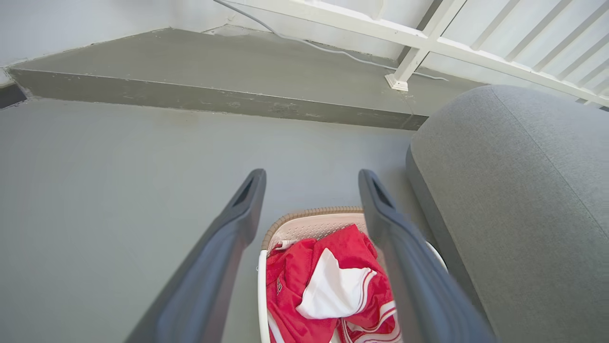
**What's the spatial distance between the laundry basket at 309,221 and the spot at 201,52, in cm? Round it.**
Around 54 centimeters.

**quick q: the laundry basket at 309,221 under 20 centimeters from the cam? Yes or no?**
No.

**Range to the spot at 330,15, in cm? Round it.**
Around 58 centimeters.

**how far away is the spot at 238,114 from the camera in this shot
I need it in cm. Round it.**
Around 63 centimeters.

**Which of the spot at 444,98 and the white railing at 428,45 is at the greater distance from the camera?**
The spot at 444,98.

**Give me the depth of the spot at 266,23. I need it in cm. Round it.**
Around 75 centimeters.

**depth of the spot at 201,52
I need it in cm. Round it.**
Around 62 centimeters.

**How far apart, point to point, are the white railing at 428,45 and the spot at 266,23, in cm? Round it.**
Around 51 centimeters.

